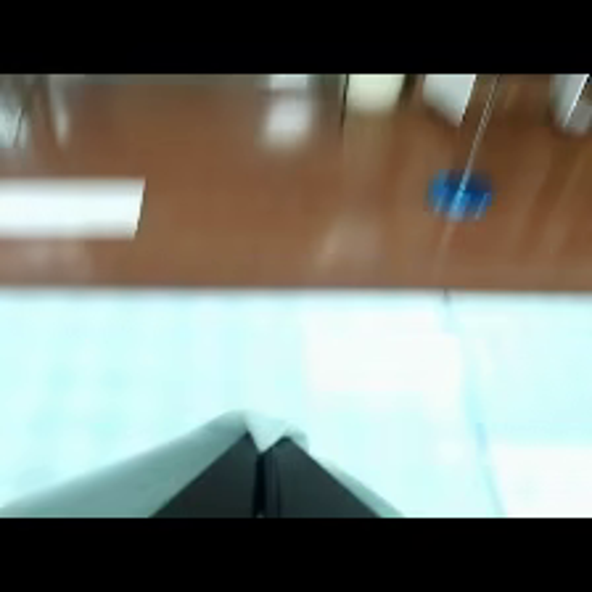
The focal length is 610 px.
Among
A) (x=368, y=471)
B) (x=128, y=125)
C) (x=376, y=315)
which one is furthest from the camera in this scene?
(x=128, y=125)

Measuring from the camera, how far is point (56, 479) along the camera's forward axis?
733 millimetres

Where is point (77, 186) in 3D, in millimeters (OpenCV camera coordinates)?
(-330, -266, 1121)

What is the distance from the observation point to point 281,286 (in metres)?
0.962

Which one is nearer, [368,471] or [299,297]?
[368,471]

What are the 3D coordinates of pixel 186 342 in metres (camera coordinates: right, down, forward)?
(-0.102, 0.018, 0.880)

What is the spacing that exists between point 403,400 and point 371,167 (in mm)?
552

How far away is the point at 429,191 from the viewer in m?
1.141

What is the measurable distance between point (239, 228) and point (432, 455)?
19.97 inches

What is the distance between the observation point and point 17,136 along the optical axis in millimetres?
1225

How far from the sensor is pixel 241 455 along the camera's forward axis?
16.9 centimetres

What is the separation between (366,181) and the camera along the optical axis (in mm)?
1157

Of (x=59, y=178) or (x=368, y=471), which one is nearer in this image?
(x=368, y=471)

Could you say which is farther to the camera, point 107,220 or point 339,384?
point 107,220

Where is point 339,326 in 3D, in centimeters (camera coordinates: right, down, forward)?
(12.5, -0.6, 91.0)

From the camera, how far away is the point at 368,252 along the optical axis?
1022 mm

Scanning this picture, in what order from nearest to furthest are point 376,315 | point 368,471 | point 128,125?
point 368,471 < point 376,315 < point 128,125

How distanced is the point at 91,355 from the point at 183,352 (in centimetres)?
13.0

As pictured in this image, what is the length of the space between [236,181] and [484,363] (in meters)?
0.562

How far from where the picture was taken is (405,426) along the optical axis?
0.794 metres

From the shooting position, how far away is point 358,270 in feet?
3.249

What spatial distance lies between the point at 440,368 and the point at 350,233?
1.014 ft

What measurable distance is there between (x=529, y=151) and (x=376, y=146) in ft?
1.028
